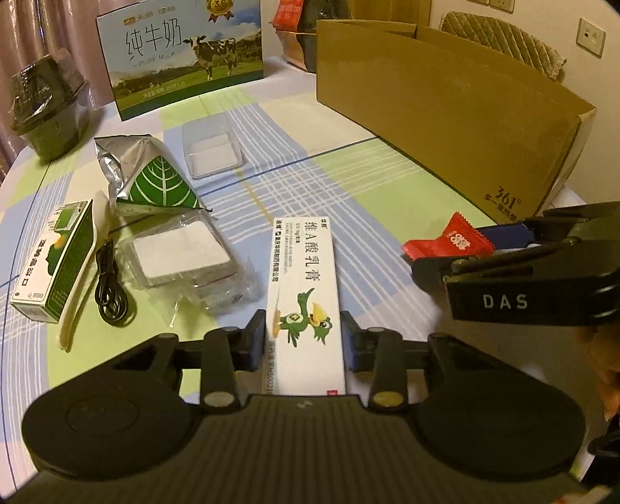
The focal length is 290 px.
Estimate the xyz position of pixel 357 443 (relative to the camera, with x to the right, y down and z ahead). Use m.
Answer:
(0.010, 0.039, 0.047)

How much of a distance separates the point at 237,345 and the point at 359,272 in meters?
0.12

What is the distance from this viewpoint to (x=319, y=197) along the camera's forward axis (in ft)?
0.83

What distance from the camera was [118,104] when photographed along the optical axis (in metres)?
0.36

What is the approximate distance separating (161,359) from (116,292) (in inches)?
5.16

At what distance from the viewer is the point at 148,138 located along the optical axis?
24.1 cm

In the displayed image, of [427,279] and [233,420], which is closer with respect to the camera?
[233,420]

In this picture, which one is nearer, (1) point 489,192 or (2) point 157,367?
(2) point 157,367

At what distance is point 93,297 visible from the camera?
7.16 inches

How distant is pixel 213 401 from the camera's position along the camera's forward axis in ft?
0.20

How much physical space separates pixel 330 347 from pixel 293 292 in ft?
0.12

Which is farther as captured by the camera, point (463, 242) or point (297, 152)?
point (297, 152)

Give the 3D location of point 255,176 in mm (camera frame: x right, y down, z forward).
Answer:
(-47, -68, 273)

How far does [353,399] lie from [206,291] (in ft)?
0.40

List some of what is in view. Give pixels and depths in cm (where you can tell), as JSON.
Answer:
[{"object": "coiled black cable", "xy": [110, 291]}, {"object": "green cartoon duck", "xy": [303, 297], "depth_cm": 14.8}, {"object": "large open brown cardboard box", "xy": [445, 104], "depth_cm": 21.8}, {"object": "checked blue-and-green table", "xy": [348, 174], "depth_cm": 27.6}, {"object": "white block", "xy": [181, 259], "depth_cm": 16.3}, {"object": "green-and-white carton", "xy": [50, 267]}]

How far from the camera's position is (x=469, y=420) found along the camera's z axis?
0.05 metres

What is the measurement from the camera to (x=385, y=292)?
18.7 cm

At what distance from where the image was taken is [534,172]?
17.0 centimetres
